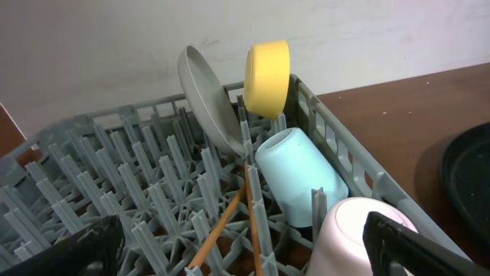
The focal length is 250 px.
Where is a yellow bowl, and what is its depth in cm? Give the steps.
Pixel: (268, 68)
Opposite edges: (263, 116), (270, 42)
Size in the image = sqrt((270 - 263)^2 + (116 - 42)^2) = 74 px
Physical size ≈ 10.3 cm
Depth = focal length * physical size / size in the image = 250 * 10.3 / 74 = 34.8 cm
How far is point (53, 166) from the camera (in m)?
0.457
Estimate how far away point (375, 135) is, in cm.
43.1
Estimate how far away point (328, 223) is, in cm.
16.4
